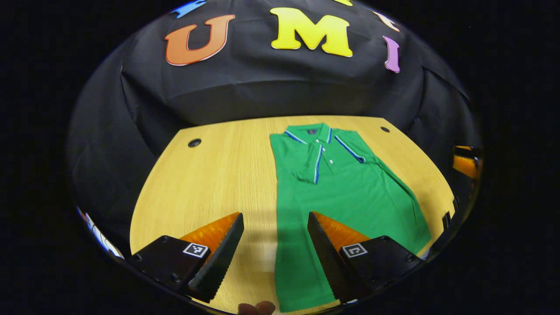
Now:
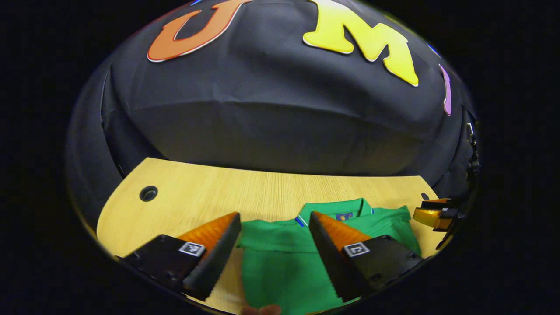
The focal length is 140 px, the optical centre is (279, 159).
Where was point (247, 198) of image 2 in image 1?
[257, 129]
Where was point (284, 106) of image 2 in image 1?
[267, 81]
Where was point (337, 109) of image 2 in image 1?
[296, 78]
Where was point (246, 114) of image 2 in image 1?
[248, 88]
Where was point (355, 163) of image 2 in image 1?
[317, 107]
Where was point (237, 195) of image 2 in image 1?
[251, 129]
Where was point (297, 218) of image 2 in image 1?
[285, 131]
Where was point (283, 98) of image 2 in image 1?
[266, 77]
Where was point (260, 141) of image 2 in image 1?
[258, 101]
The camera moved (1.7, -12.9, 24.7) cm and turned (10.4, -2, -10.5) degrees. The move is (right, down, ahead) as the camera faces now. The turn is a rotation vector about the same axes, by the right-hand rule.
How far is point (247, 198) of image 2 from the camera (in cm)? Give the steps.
Match in image 1: (257, 129)
Lens distortion: too large to triangulate
Estimated depth ~ 25.0 cm
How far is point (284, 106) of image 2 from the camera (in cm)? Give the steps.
Match in image 1: (267, 81)
Lens distortion: too large to triangulate
Estimated depth ~ 25.4 cm
